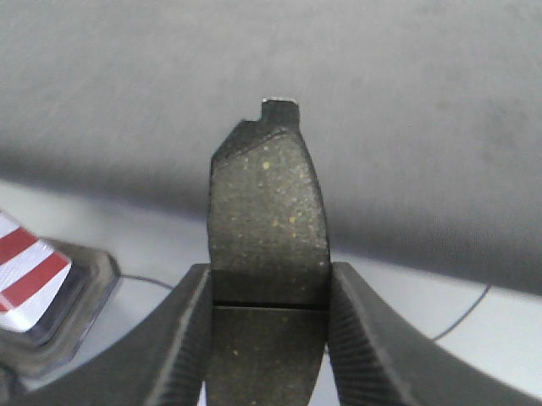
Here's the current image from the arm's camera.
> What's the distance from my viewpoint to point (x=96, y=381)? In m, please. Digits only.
0.064
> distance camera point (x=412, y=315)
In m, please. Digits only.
1.138
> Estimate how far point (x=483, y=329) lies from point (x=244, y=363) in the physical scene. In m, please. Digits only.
1.209
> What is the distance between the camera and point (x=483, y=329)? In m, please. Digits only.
1.127
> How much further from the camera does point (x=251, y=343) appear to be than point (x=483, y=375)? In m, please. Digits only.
0.048
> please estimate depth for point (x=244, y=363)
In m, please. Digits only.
0.115
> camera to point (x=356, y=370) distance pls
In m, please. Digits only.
0.090
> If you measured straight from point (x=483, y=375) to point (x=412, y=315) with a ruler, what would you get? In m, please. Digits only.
1.170
